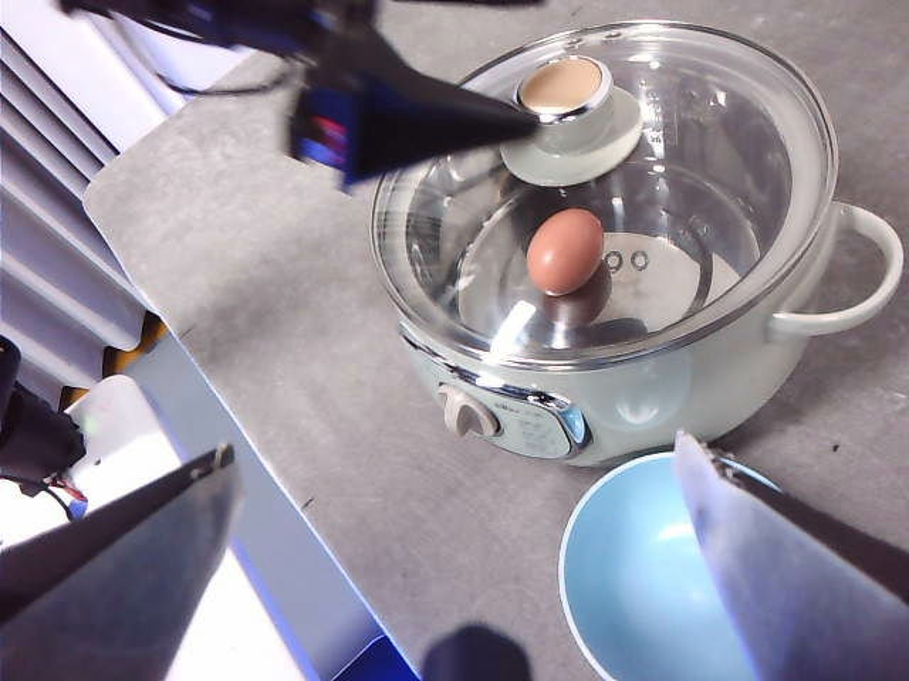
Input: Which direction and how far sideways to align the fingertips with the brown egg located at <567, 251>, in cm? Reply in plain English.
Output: Centering the tool tip on the brown egg located at <567, 251> calls for a sideways translation of 6.1 centimetres right.
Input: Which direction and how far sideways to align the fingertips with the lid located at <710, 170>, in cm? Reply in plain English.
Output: Centering the tool tip on the lid located at <710, 170> calls for a sideways translation of 14.7 centimetres right.
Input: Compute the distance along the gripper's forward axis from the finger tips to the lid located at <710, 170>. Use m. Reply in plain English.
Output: Measured along the approach axis, the fingertips are short of the lid located at <710, 170> by 0.279 metres.
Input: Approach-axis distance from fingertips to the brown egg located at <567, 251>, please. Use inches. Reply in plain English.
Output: Along the gripper's pointing direction, the brown egg located at <567, 251> lies ahead of the fingertips by 10.1 inches.
